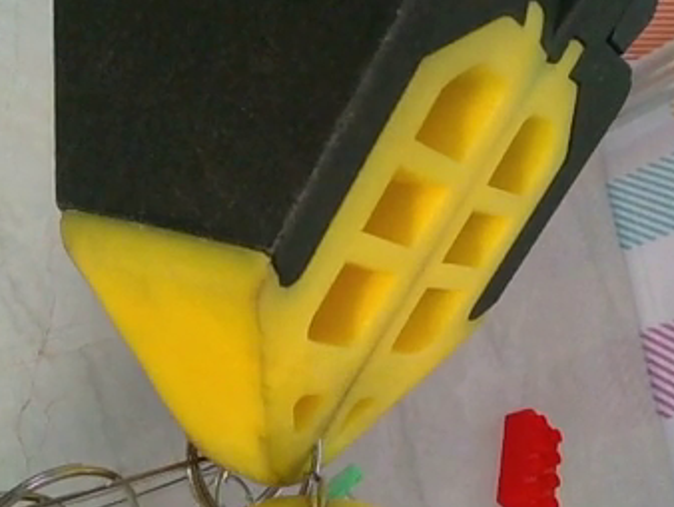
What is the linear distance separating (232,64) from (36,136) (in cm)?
27.4

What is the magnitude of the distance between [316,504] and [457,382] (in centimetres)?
40.5

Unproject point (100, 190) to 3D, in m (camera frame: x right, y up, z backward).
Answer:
(-0.027, 0.007, -0.088)

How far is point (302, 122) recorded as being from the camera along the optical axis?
0.235 ft

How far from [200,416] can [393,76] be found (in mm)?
48

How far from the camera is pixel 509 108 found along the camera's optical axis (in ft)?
0.284

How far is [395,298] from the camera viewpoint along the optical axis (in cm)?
9.1

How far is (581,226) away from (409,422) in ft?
1.210

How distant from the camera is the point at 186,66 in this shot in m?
0.082

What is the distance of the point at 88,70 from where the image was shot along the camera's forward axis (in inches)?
3.61

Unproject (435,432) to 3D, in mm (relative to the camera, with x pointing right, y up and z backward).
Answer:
(56, -101, -449)

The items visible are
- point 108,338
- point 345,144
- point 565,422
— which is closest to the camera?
point 345,144

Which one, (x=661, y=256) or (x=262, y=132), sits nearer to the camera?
(x=262, y=132)

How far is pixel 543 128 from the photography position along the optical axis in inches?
3.84

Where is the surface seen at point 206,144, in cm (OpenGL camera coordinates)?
(-1.3, 1.1, -7.9)

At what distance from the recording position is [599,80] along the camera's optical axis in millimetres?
100

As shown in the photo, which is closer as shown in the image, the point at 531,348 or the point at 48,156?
the point at 48,156

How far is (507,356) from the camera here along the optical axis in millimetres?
540

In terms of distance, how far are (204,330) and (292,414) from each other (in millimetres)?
15

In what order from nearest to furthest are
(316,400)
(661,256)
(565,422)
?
(316,400)
(565,422)
(661,256)

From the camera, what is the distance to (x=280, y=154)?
0.239ft

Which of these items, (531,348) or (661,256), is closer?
(531,348)

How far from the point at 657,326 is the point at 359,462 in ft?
1.455
